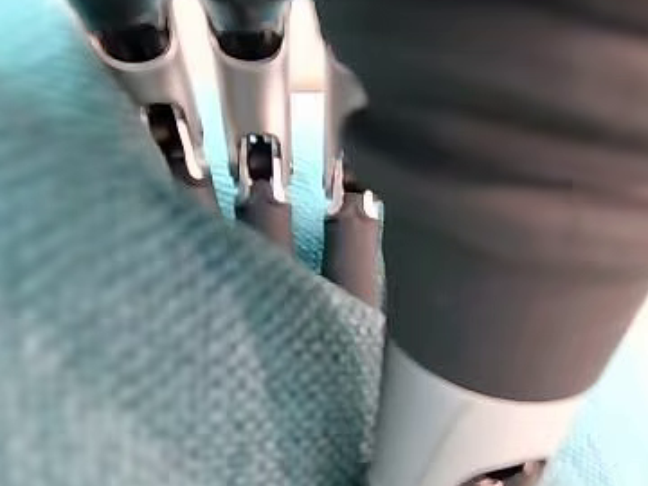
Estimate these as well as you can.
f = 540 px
- How much further from the lens than the teal cushion @ (36, 396) is the surface at (103, 132) (inches)?
= 0.8
- Compute the depth of the surface at (123, 260) in camera coordinates. I need it in inches.
= 3.7
- I'd like the distance from the camera to the surface at (400, 373). I need it in inches.
= 3.1
- The surface at (159, 452) closer than 5 inches to the lens? Write 1 for yes and 0 for no.
= 1
- Depth estimate for the surface at (42, 454), please. I need it in inches.
= 3.1
